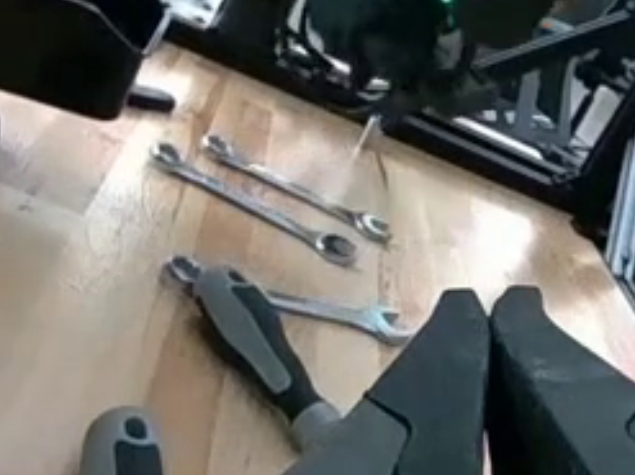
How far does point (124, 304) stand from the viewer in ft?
1.305

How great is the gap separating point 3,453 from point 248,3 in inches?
20.09

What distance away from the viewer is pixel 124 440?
0.288 meters

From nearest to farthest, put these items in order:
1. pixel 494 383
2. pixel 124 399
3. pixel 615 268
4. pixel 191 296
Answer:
pixel 494 383
pixel 124 399
pixel 191 296
pixel 615 268

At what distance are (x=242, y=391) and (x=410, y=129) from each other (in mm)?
447

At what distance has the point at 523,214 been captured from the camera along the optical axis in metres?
0.745

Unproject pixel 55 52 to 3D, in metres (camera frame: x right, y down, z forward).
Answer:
(-0.123, -0.089, 0.408)

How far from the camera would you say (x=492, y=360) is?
0.281 ft

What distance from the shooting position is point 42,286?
1.264 feet

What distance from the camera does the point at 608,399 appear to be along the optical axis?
0.073 metres

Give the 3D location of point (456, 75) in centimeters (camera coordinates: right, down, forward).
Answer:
(10.0, -11.5, 58.0)

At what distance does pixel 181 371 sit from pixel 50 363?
0.180ft

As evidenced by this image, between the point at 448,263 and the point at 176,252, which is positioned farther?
the point at 448,263

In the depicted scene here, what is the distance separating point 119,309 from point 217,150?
20.8cm

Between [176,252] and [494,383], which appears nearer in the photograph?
[494,383]

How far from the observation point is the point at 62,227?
43.0 cm

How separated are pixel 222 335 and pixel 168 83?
31.8 centimetres

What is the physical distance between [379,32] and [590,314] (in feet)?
0.857

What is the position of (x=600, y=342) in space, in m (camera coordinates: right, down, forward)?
(0.202, 0.075, 0.579)

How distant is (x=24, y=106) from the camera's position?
523 millimetres

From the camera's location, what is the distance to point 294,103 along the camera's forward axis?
73.6 cm

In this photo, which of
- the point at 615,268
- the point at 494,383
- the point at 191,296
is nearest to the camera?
the point at 494,383

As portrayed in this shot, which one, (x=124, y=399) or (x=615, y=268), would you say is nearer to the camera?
(x=124, y=399)
